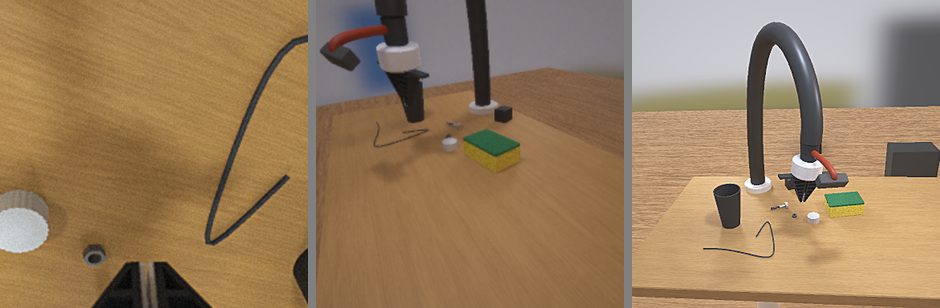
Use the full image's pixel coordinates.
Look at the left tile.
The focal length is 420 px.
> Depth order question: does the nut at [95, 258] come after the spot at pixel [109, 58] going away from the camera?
yes
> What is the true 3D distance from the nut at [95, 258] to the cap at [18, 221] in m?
Roughly 0.066 metres.
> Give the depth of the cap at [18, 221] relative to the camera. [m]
The cap at [18, 221] sits about 0.226 metres away.
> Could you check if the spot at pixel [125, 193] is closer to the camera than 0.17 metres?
no
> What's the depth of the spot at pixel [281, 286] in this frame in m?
0.331 metres.
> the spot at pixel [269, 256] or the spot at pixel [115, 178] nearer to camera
The spot at pixel [115, 178] sits closer.
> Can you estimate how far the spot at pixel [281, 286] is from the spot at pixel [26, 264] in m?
They're about 0.197 metres apart.
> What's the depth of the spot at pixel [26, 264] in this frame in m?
0.265 metres, roughly.
